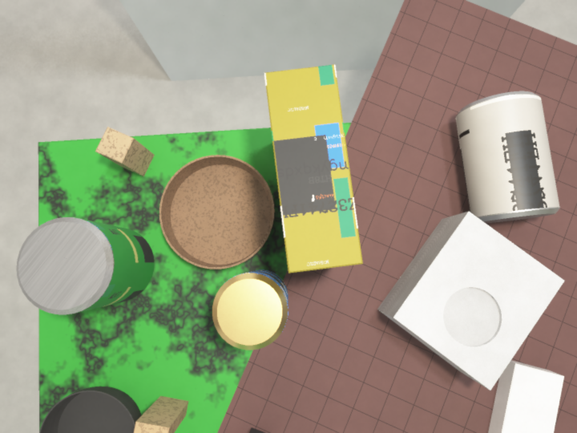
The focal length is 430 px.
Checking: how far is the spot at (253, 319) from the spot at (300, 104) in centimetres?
15 cm
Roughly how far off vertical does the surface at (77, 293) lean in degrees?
90°
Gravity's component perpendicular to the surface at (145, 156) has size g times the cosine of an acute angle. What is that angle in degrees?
90°
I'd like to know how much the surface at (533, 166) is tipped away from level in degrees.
6°
